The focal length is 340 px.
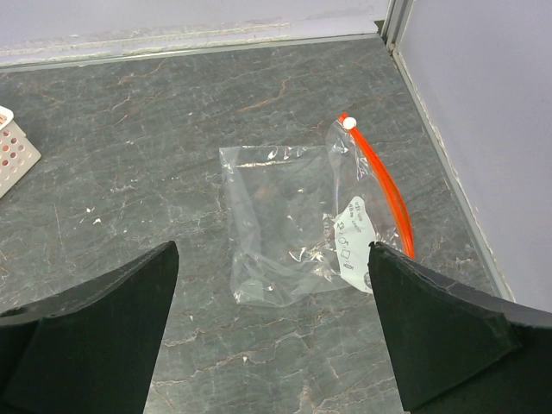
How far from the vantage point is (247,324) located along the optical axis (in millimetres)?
391

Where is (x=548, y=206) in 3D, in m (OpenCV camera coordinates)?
(0.291, -0.002, 0.355)

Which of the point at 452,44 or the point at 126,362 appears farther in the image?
the point at 452,44

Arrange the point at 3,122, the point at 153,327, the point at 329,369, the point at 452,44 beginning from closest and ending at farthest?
the point at 153,327 < the point at 329,369 < the point at 3,122 < the point at 452,44

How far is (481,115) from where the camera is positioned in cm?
44.5

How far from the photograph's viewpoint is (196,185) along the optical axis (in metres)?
0.49

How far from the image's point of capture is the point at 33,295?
41.4 cm

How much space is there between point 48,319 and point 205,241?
38.2cm

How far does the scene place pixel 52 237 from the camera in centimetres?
45.4

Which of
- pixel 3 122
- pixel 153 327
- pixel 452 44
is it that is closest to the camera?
pixel 153 327

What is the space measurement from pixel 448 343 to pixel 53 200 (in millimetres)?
544

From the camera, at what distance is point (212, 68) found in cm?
61.9

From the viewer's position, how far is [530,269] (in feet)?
1.27

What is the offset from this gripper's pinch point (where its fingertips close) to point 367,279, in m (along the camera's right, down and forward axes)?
(0.107, 0.064, 0.234)

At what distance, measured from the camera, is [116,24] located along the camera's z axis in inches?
24.80

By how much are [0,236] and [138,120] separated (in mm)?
259

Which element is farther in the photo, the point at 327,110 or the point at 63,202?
the point at 327,110

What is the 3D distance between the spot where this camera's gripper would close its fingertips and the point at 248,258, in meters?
0.29

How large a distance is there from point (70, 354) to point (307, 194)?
1.371 ft

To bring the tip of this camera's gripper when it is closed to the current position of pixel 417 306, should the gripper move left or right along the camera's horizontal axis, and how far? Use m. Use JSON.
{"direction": "right", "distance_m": 0.044}

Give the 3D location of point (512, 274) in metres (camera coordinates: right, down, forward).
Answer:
(0.291, 0.082, 0.409)

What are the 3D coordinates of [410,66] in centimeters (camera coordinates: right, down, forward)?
(24.9, -26.0, 61.6)

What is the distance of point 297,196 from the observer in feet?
1.56

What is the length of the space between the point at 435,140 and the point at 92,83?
0.60 m

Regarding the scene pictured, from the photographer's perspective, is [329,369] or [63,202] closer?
[329,369]

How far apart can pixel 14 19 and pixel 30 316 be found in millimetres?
770

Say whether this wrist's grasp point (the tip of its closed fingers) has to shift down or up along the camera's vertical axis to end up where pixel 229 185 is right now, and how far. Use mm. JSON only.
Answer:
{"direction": "up", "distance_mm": 50}
